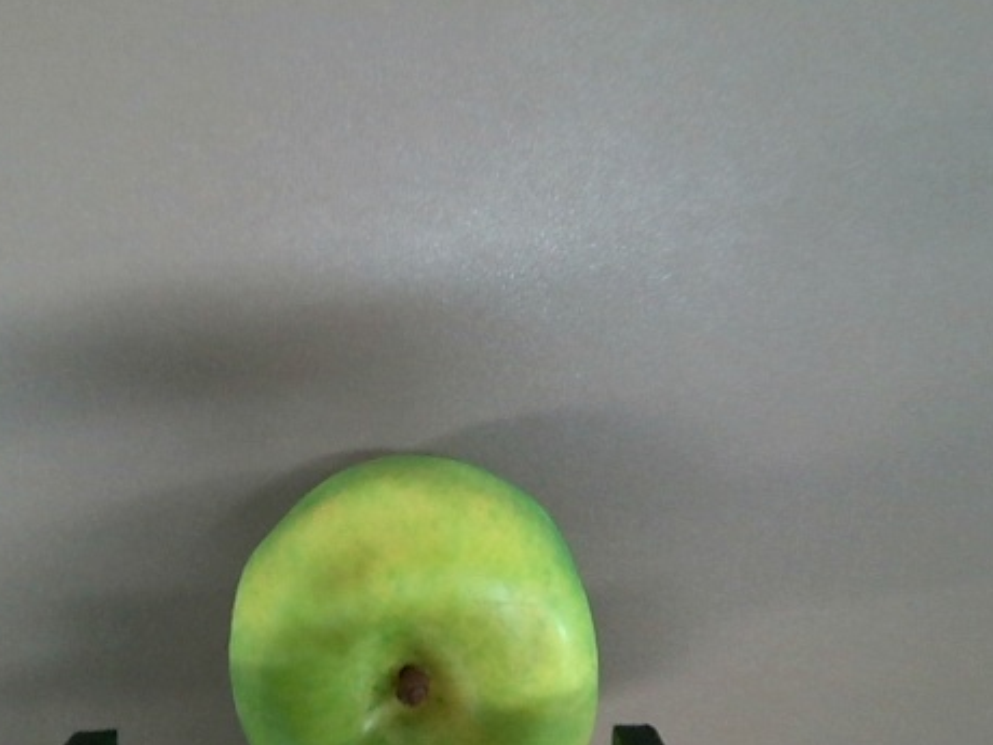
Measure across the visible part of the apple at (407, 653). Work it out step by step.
Real span ≈ 7.6 cm
Edges: (239, 721), (582, 584)
Span in pixels = √((582 − 239)² + (721 − 584)²) = 369 px
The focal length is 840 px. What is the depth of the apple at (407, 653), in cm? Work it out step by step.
Depth = focal length × real span ÷ span in pixels = 840 × 7.6 ÷ 369 = 17.3 cm
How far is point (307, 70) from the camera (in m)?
0.202
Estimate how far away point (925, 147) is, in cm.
21.0
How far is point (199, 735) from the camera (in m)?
0.228
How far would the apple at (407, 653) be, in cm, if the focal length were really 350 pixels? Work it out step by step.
Depth = focal length × real span ÷ span in pixels = 350 × 7.6 ÷ 369 = 7.2 cm
